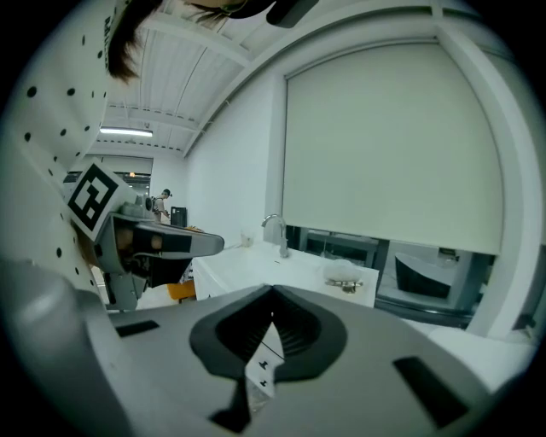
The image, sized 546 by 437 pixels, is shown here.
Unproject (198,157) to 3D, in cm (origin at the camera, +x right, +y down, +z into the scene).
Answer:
(-156.5, -130.4, 231.4)

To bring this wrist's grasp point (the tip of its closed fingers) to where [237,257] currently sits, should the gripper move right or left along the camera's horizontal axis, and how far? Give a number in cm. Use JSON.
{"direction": "left", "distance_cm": 21.4}

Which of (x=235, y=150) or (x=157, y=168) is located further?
(x=157, y=168)

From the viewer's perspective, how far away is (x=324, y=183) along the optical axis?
81.6cm

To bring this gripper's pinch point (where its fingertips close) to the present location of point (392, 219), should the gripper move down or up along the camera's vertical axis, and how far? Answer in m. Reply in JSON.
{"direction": "up", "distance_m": 0.054}

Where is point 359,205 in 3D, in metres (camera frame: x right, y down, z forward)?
(0.505, -0.086, 0.670)

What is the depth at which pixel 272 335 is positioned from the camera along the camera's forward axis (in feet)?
0.77

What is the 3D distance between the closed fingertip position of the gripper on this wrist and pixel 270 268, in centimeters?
59.3

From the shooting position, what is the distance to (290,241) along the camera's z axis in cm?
121.9

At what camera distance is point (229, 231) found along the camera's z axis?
1328 mm

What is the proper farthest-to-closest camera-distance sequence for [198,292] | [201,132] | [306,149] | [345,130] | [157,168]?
[157,168], [201,132], [306,149], [198,292], [345,130]

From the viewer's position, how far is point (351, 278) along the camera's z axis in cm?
42.6

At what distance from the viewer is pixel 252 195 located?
106.4 cm

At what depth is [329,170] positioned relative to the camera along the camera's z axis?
787 mm

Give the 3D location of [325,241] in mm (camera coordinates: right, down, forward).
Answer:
(578, 236, 1362)

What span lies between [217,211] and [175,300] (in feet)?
3.93

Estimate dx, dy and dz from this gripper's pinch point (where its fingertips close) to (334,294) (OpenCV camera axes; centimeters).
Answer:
(23.9, 22.7, 31.4)

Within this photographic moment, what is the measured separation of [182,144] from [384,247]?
15.048 ft

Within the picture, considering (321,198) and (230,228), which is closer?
(321,198)

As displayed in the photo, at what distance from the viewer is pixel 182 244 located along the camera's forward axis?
0.396 feet

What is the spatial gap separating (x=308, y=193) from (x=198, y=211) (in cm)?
206.7

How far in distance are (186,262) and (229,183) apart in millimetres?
1340

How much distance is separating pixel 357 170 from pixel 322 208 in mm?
329

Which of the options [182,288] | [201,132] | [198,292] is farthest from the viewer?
[201,132]

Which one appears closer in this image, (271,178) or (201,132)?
(271,178)

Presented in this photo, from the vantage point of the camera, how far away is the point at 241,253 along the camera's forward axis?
2.759ft

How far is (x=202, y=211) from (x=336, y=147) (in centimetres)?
205.5
